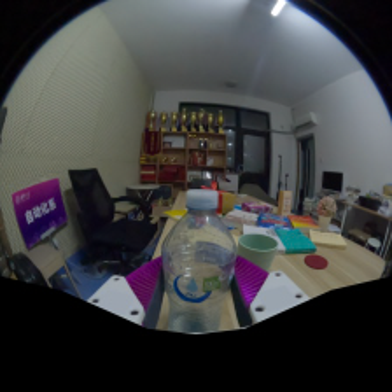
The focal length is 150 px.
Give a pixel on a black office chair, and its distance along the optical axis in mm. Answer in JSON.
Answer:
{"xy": [100, 214], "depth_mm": 1146}

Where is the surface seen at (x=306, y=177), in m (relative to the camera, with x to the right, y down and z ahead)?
(2.891, -0.460, 3.221)

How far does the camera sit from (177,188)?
134.11 inches

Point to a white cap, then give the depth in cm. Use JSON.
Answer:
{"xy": [202, 202], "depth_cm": 10.8}

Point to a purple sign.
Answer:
(39,212)

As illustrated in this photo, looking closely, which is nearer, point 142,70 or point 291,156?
point 142,70

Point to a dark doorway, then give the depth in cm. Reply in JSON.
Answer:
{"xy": [256, 147], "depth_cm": 351.8}

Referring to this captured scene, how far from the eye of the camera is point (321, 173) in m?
2.475

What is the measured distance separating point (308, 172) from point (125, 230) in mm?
4078

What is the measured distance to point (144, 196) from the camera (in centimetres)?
273.1

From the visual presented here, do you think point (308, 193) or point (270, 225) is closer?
point (270, 225)

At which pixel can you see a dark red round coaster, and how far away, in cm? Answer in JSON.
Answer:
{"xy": [315, 261], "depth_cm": 31.4}

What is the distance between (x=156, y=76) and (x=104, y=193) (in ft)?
9.006

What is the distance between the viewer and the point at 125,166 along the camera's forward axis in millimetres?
2412

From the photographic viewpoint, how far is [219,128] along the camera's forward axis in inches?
125.50

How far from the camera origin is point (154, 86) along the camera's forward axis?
9.413ft

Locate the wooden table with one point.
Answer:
(333, 268)

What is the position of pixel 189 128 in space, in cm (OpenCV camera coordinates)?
(-15.8, -147.9, 318.0)

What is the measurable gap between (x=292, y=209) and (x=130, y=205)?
161.64 inches

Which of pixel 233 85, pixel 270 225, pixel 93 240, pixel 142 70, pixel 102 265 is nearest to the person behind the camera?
pixel 270 225

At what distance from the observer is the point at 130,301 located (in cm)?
6.6

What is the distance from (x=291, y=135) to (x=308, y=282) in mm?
4416

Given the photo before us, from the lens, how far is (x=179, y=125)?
3.181 meters
